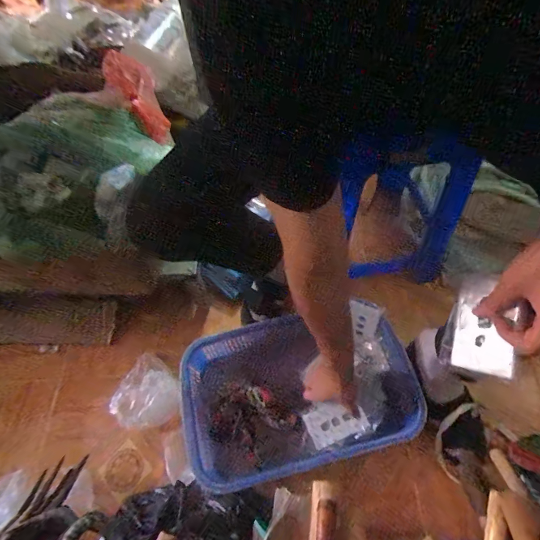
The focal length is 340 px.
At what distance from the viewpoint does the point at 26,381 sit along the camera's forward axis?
0.82 metres

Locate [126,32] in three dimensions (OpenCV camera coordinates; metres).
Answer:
(-0.474, -0.785, 1.127)

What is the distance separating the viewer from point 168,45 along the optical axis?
0.89 m

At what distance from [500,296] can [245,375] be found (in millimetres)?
520

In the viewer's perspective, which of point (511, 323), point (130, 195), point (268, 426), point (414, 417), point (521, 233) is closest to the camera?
point (511, 323)

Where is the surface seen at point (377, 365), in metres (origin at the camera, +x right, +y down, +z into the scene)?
(0.232, 0.205, 0.735)

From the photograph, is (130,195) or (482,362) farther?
(130,195)

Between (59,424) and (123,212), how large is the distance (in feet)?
2.17

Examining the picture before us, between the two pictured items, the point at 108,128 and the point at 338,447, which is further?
the point at 338,447

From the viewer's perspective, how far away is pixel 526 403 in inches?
29.82

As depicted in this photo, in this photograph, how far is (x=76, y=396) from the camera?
890 millimetres

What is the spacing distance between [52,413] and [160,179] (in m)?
0.67

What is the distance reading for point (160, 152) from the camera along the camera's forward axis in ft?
1.92

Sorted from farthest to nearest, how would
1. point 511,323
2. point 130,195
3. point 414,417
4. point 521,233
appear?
point 521,233 → point 414,417 → point 130,195 → point 511,323

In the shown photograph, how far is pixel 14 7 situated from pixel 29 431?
2.50 meters

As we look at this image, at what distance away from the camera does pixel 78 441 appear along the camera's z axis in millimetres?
904

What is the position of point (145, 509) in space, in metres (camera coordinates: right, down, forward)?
(-0.223, 0.430, 0.612)

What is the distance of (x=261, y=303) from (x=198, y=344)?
206 millimetres

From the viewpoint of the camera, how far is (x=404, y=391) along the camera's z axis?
2.260ft

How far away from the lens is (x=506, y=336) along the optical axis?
386 millimetres

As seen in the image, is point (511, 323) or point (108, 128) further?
point (108, 128)

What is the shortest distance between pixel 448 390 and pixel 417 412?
0.09 m

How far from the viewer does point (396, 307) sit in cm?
88.4
